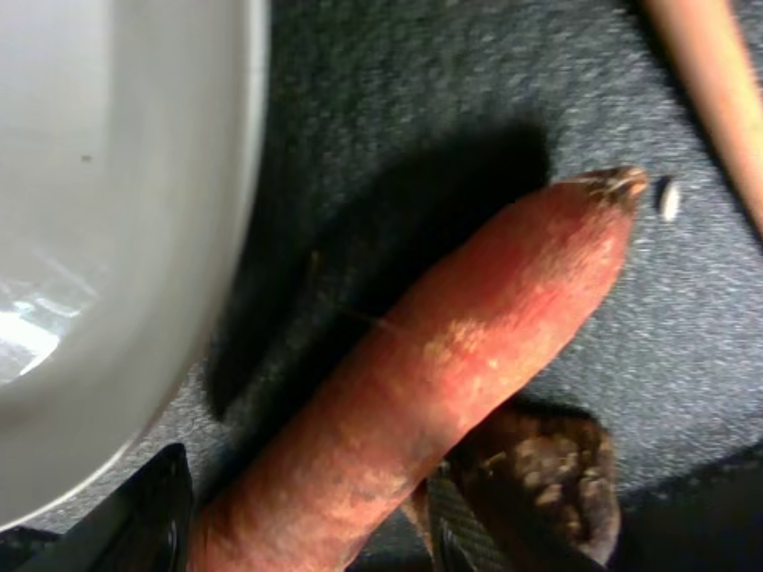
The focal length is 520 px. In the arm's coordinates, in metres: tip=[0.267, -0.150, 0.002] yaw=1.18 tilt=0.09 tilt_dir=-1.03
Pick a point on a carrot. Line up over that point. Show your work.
Carrot: at (487, 318)
Going straight down, the gripper lands at: (307, 469)
Error right in the image ~ 0.024 m
Error up in the image ~ 0.038 m
Image right, in the arm's axes = (cos(yaw), sin(yaw)) = (cos(1.18), sin(1.18)) = (0.381, 0.925)
Image up, in the arm's axes = (-sin(yaw), cos(yaw)) = (-0.925, 0.381)
Move = error right * image right + error up * image up = 0.024 * (0.381, 0.925) + 0.038 * (-0.925, 0.381) = (-0.026, 0.037) m
Target = tip + move = (0.267, -0.150) + (-0.026, 0.037) = (0.241, -0.113) m
Distance to move = sqrt((-0.026)**2 + 0.037**2) = 0.045 m
Lined up before moving (within 0.02 m)? 0.045 >= 0.02, so no
